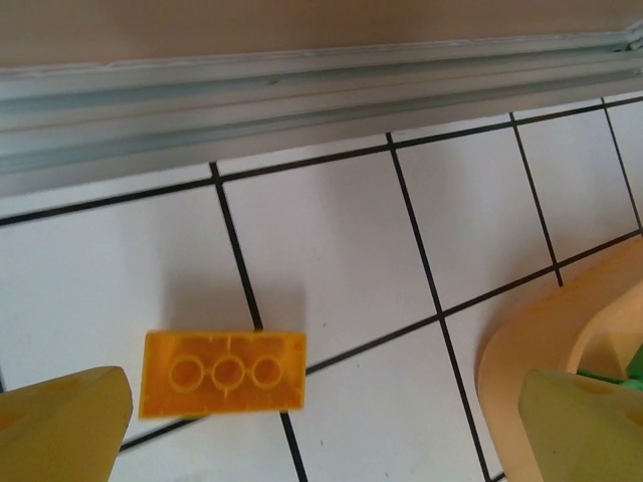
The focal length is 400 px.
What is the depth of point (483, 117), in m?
0.25
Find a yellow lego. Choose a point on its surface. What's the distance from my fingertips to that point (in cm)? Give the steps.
Where the fingertips would meet: at (325, 387), depth ≈ 9.4 cm
Yellow lego: at (199, 374), depth ≈ 15.4 cm
Forward = object depth - fingertip depth = 15.4 - 9.4 = 6.0 cm
Right of the fingertips ≈ -4.8 cm
Down from the fingertips ≈ 1.7 cm
Distance = sqrt(forward^2 + right^2 + down^2) = sqrt(6.0^2 + (-4.8)^2 + 1.7^2) = 7.9 cm
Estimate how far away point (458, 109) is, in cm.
24.7
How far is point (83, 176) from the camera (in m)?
0.17
